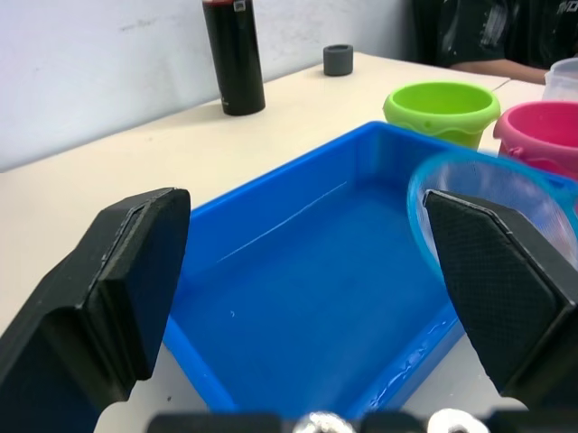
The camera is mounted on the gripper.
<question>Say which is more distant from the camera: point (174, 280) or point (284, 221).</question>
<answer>point (284, 221)</answer>
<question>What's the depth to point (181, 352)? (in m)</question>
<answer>0.185</answer>
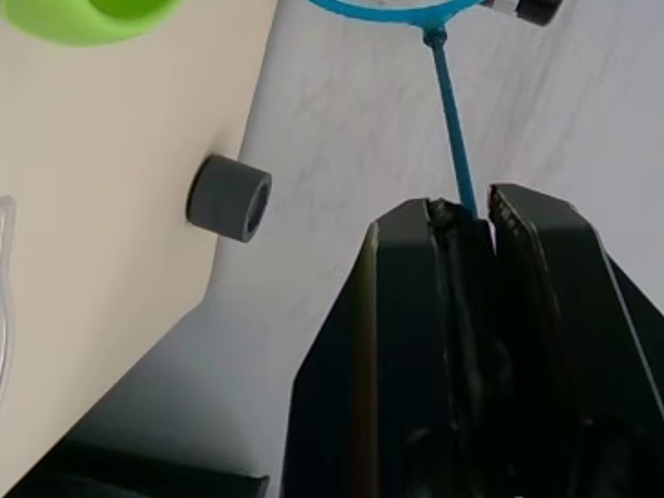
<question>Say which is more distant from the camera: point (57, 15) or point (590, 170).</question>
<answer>point (590, 170)</answer>
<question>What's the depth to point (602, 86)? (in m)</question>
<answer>0.622</answer>
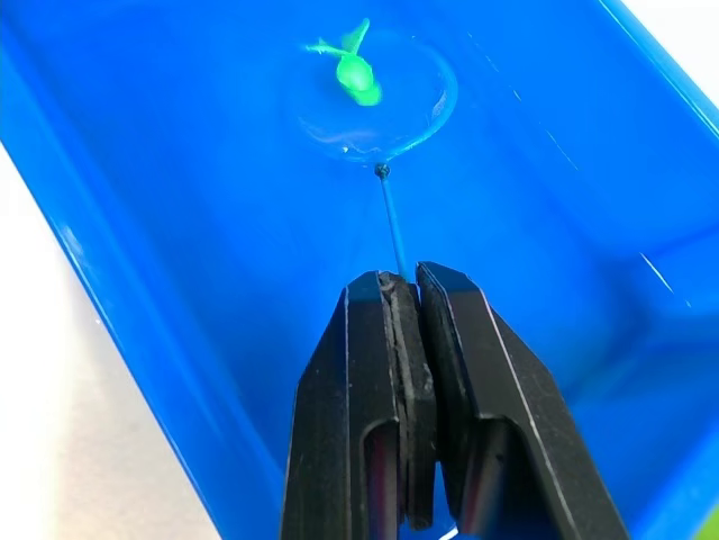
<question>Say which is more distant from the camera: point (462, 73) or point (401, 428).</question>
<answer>point (462, 73)</answer>
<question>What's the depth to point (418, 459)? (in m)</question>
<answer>0.062</answer>
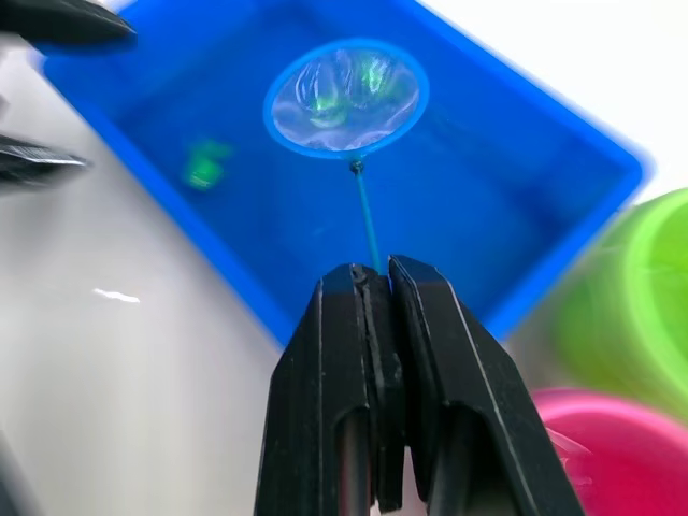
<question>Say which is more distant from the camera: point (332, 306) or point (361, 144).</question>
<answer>point (361, 144)</answer>
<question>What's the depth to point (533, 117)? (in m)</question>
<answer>0.229</answer>
